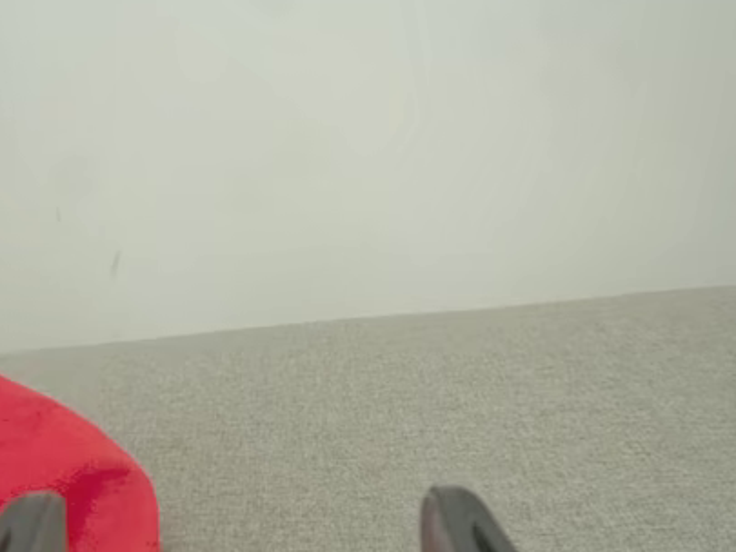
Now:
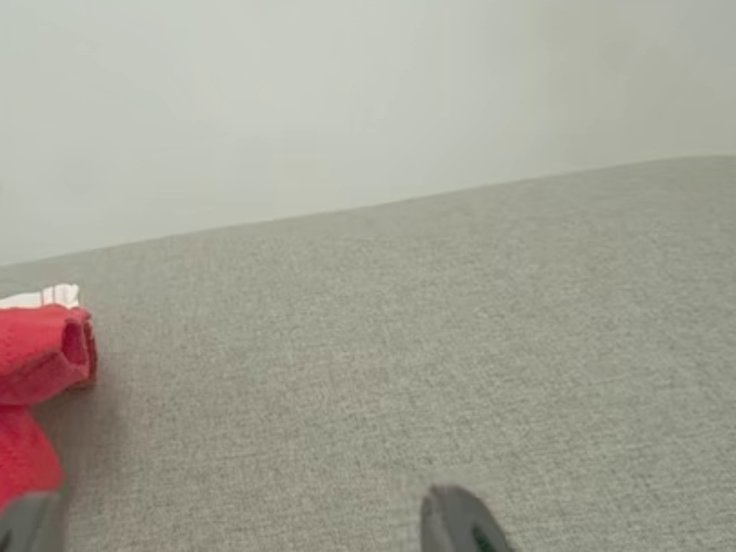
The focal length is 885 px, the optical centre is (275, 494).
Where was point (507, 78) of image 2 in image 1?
[638, 184]
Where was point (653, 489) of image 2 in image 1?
out of view
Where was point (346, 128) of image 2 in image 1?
[469, 223]
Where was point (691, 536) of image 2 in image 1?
out of view
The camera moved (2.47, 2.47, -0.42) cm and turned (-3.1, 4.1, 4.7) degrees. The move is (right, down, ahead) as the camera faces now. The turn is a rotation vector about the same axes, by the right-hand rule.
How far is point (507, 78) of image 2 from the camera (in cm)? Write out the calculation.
Same point in image 1: (638, 184)
Lens distortion: small
With the camera's turn undone = (638, 184) rotated by (3.1, -4.1, -4.7) degrees = (545, 112)
Parallax in x = 545 - 507 = 38 px
Pixels from centre = 545 - 275 = 270 px
Depth = (focal length × move right - pixels from centre × move ahead) / parallax = (885 × 2.47 - 270 × (-0.42)) / 38 = (2185.95 - (-113.4)) / 38 = 2299.35 / 38 = 60.5 cm
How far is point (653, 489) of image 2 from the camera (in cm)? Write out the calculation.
Same point in image 1: out of view, so can't triangulate
Depth by eye ≈ 25.4 cm
